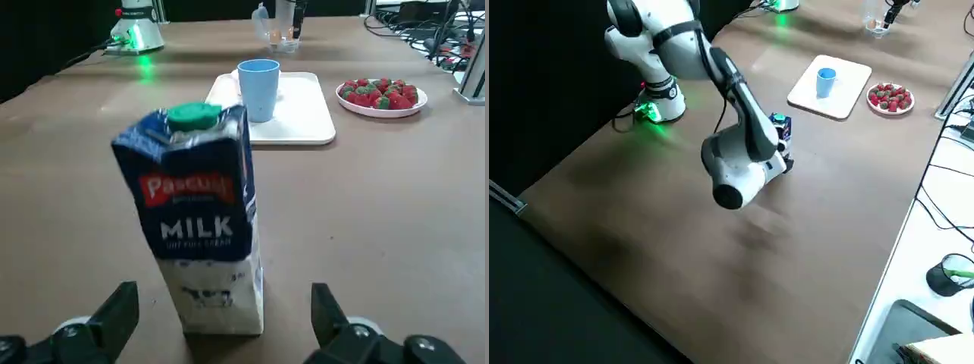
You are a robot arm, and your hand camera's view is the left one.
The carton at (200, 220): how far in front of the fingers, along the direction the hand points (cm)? 2.2 centimeters
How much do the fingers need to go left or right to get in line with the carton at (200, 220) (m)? left: 0.017 meters
